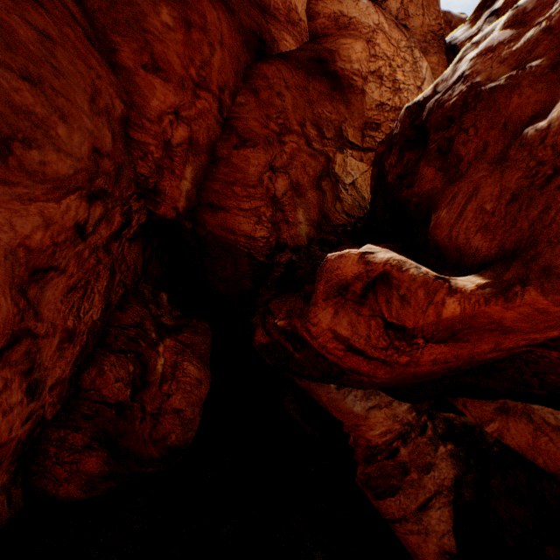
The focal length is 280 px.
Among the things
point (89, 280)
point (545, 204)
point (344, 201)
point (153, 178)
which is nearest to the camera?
point (545, 204)

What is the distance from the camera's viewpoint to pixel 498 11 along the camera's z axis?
1697cm

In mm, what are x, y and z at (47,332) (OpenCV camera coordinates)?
(-7772, 1742, 9367)

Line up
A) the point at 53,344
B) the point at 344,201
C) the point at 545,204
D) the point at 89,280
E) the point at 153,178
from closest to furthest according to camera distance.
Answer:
the point at 545,204, the point at 53,344, the point at 89,280, the point at 153,178, the point at 344,201

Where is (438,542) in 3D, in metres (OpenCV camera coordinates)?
(5.27, 8.70, 9.30)

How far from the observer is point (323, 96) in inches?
533

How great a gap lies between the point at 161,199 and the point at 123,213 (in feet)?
7.30

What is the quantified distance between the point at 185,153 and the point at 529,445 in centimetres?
1757

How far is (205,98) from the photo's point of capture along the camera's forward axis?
12344mm

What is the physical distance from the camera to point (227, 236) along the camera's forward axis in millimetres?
14039

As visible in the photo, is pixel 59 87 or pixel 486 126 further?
pixel 59 87

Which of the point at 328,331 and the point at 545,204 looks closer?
the point at 545,204

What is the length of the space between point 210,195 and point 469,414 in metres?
14.8

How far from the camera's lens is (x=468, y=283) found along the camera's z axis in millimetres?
5098

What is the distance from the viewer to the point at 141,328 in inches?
511

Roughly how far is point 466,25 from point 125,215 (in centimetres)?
2662

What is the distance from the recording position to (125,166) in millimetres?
11445

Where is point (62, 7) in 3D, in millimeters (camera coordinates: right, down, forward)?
(-7778, -9750, 10016)

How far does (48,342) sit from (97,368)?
2800 millimetres

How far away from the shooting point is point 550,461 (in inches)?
356

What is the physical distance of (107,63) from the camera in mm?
11039

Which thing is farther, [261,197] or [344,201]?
[344,201]

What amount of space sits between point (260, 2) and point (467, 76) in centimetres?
1133
